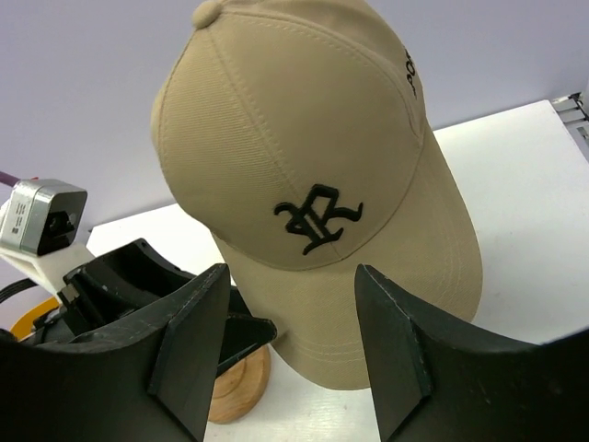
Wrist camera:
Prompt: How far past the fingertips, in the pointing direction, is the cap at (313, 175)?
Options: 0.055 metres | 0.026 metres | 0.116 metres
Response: 0.055 metres

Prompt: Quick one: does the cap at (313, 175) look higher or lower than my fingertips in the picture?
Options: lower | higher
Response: higher

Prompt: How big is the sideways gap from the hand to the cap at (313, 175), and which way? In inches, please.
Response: 0.5 inches right

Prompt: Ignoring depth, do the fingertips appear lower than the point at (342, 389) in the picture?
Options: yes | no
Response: no

